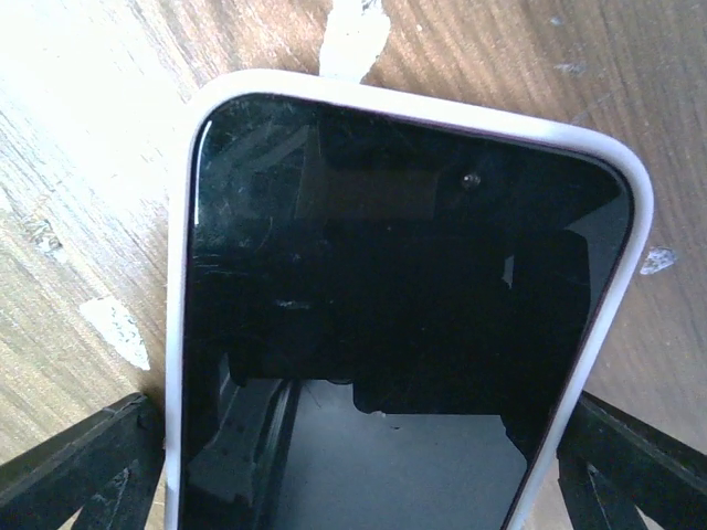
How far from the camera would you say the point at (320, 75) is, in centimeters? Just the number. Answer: 7.0
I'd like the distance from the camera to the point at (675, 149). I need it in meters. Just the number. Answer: 0.075
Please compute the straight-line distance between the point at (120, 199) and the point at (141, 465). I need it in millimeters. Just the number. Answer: 53
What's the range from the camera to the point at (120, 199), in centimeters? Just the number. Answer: 7.8
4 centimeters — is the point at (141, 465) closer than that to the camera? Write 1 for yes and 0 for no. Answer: 0
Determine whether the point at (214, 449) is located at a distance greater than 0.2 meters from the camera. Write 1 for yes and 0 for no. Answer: 0
